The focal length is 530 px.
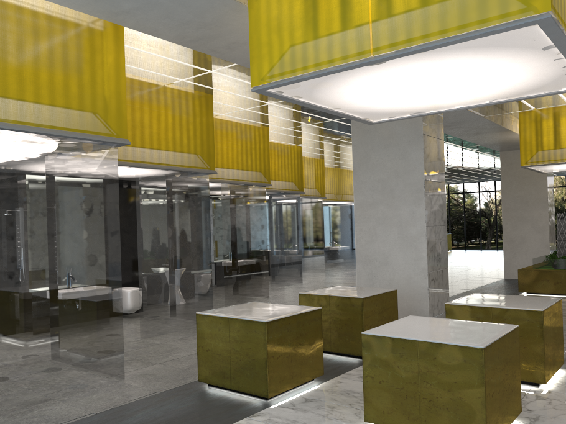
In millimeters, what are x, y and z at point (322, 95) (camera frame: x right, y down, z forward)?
(492, -1535, 7313)

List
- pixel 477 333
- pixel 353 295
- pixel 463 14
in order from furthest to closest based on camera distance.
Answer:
pixel 353 295
pixel 477 333
pixel 463 14

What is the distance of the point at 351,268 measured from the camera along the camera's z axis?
31415mm

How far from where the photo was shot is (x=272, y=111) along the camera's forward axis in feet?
53.3

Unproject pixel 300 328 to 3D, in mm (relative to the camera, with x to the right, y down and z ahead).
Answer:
(238, 1721, 8041)

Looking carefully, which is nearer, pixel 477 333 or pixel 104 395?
pixel 477 333

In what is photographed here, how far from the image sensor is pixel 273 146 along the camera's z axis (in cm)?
2179

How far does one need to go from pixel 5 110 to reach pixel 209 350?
4.49 m

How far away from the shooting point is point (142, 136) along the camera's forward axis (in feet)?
38.0

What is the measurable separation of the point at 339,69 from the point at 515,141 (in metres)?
17.6

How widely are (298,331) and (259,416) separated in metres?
1.52

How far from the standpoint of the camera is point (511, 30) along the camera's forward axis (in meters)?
5.43

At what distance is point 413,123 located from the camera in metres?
12.6

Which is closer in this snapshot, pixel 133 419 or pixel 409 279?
pixel 133 419

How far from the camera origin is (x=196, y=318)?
26.2 ft

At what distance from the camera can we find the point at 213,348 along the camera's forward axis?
7.79 metres

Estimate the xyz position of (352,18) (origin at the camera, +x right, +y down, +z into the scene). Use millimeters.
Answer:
(716, -2057, 6020)

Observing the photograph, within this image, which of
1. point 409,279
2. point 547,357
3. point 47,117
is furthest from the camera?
point 409,279

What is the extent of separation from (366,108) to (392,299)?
419 cm

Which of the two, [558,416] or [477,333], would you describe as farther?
[558,416]

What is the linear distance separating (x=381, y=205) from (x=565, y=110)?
28.6 ft

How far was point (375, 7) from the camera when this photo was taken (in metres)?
5.89

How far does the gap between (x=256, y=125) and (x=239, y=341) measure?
11572 millimetres
